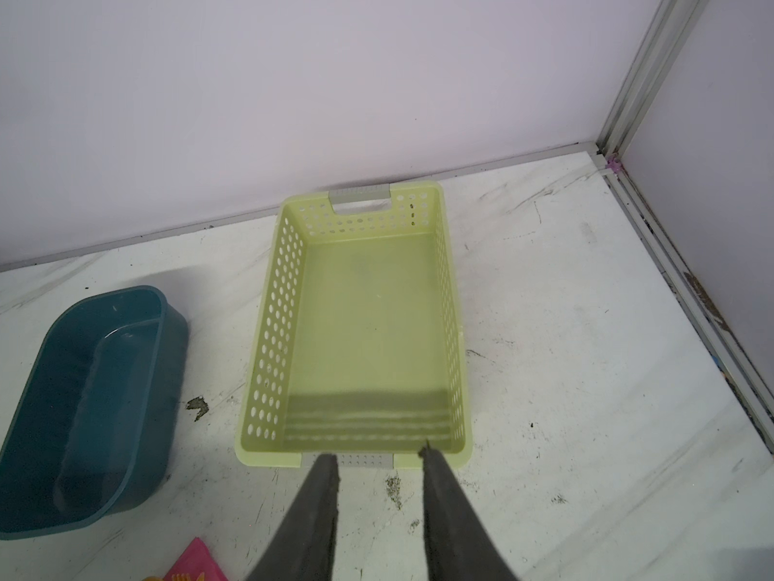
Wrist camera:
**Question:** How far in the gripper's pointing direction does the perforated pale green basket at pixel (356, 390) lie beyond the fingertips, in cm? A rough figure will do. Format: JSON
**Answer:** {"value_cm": 22}

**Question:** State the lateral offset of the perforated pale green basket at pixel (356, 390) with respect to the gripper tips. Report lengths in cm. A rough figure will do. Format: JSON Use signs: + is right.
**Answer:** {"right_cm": -2}

